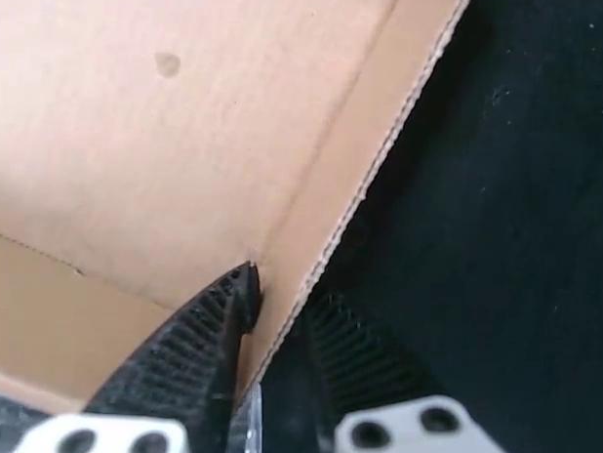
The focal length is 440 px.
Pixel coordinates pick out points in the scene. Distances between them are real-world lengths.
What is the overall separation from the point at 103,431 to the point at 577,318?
0.488 feet

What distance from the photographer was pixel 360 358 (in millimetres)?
96

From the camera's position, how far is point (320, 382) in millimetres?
90

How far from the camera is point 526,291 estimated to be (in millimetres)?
149

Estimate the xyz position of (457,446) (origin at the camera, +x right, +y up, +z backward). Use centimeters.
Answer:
(2.6, -3.7, -7.5)

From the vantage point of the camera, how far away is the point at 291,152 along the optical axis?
136 mm

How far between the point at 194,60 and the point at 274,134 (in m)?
0.03

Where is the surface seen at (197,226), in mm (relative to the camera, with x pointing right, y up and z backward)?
(-33, 0, -140)

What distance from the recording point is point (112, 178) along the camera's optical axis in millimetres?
135

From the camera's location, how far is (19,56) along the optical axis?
0.13 m

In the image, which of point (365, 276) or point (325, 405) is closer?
point (325, 405)

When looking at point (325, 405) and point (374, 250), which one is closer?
point (325, 405)

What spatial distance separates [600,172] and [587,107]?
0.02 meters

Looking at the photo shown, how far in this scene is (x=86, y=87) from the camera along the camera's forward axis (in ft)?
0.42

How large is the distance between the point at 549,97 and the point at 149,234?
13.1 centimetres

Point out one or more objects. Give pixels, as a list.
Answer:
- box wall [354,187]

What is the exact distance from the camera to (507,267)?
5.80 inches

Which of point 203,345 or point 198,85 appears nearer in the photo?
point 203,345
